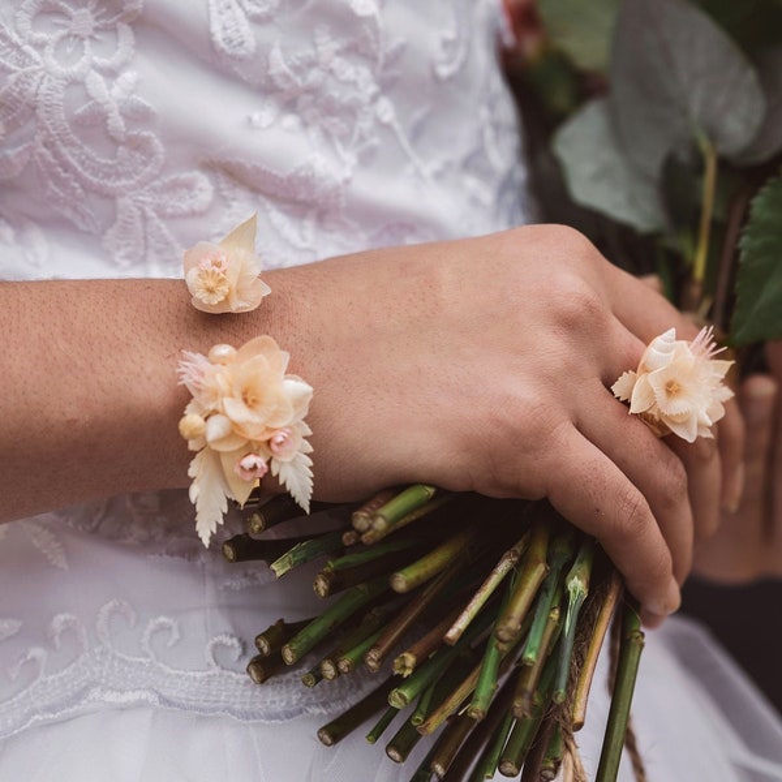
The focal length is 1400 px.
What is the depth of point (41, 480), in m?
0.40
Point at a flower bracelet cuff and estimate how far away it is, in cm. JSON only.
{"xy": [239, 391], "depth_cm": 39.2}
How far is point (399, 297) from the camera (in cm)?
42.8
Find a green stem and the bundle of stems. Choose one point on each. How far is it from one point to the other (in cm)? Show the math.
Green stem: at (622, 694), depth ≈ 42.1 cm
Bundle of stems: at (455, 630), depth ≈ 39.2 cm
Offset across the image ≈ 5.7 cm
Depth offset = 42.1 − 39.2 = 2.9 cm
Total distance = √(offset across the image² + depth offset²) = √(5.7² + 2.9²) = 6.4 cm
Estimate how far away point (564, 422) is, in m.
0.42
